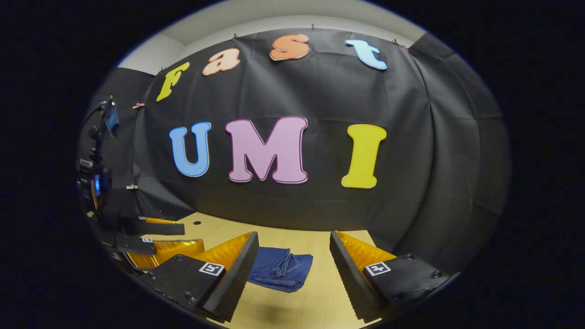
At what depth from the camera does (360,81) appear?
52.5 cm

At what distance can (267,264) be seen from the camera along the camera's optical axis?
41.8 centimetres

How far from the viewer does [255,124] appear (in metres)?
0.609

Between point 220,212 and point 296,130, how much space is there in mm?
694

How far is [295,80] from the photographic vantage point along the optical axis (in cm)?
56.2

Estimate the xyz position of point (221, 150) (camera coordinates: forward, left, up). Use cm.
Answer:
(64.0, 34.3, 9.9)

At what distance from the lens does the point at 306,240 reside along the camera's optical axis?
63.0 centimetres

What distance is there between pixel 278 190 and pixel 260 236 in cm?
29.3

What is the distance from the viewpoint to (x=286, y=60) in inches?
21.57

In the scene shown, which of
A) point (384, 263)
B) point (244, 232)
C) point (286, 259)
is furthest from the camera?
point (244, 232)

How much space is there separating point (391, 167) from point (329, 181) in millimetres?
307

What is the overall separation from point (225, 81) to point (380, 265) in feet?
2.943

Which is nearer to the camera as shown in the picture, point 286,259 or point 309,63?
point 286,259

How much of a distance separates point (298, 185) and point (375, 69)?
2.590 feet

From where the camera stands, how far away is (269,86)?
577mm

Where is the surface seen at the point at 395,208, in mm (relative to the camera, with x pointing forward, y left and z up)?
(581, -510, -226)

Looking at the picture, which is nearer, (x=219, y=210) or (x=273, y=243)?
(x=273, y=243)

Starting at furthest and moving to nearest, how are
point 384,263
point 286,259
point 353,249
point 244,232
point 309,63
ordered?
point 244,232 → point 309,63 → point 286,259 → point 353,249 → point 384,263

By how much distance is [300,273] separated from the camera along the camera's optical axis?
37.7 cm

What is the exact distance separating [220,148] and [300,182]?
1.369ft

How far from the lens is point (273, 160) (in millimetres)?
623

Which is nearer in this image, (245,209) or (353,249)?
(353,249)

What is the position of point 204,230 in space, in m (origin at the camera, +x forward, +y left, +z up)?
(0.639, 0.500, -0.398)
